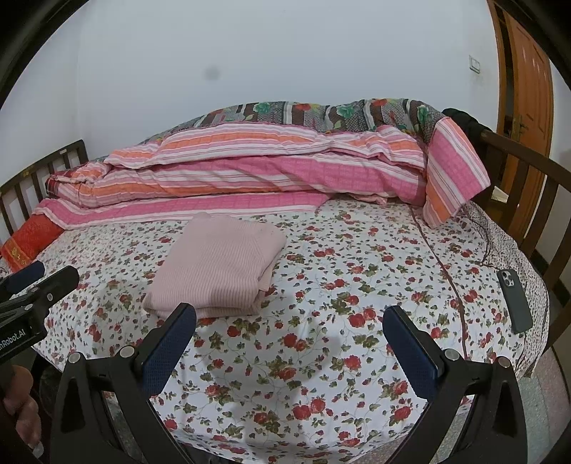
[request] Measured from the camera, is the rose-print sheet @ 321,357 farther than the dark floral blanket @ 321,111?
(A) Yes (B) No
[reply] B
[request] Is the pink-and-orange striped quilt @ 250,168 nearer the camera than point 364,232 is?
(A) Yes (B) No
[reply] B
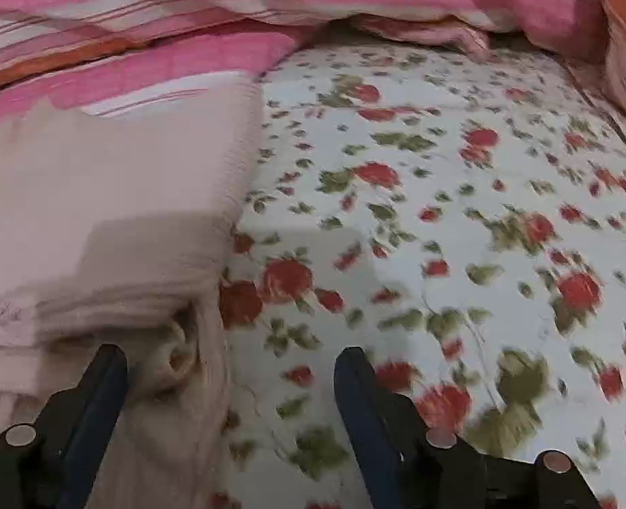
[request] Measured from the camera, is point 288,272 farther than point 37,367?
(A) No (B) Yes
[reply] B
[request] Is the sheet @ 496,295 nearer the camera than point 184,498 is?
(A) Yes (B) No
[reply] B
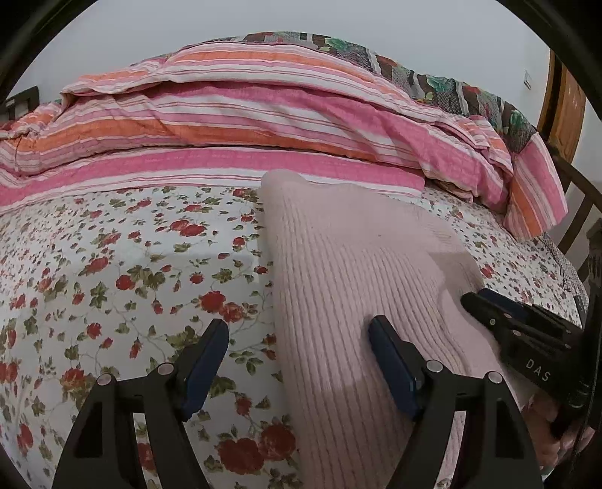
[request] Measured from the camera, is point 440,347 farther than the floral bedsheet @ 113,263?
(A) No (B) Yes
[reply] A
[request] Is the pale pink ribbed knit garment @ 350,271 nearer the camera than point 291,356 is?
(A) Yes (B) No
[reply] B
